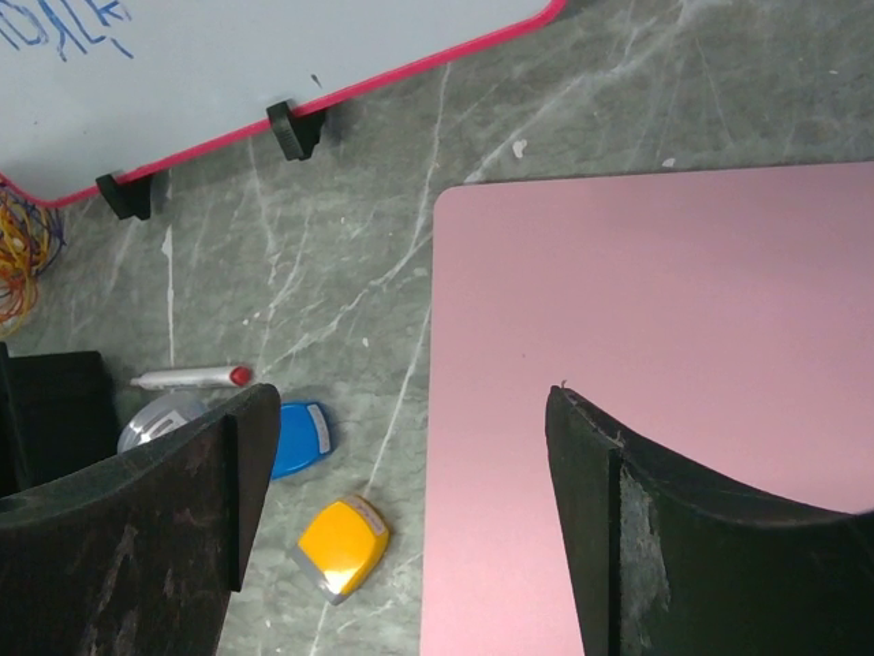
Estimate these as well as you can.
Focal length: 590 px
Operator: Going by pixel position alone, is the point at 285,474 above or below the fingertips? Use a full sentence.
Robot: The point at 285,474 appears below the fingertips in the photo.
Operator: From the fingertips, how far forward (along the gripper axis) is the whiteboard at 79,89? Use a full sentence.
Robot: Measured along the approach axis, the fingertips are short of the whiteboard by 25.2 centimeters.
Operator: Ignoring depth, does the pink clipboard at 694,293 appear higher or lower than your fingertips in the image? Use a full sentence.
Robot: In the image, the pink clipboard at 694,293 appears higher than the fingertips.
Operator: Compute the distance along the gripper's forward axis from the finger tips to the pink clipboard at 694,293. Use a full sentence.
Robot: Projected onto the approach axis, the distance from the fingertips to the pink clipboard at 694,293 comes to 11.0 centimeters.
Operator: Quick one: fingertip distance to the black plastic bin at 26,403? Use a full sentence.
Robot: The gap from the gripper tips to the black plastic bin at 26,403 is around 34.4 centimeters.
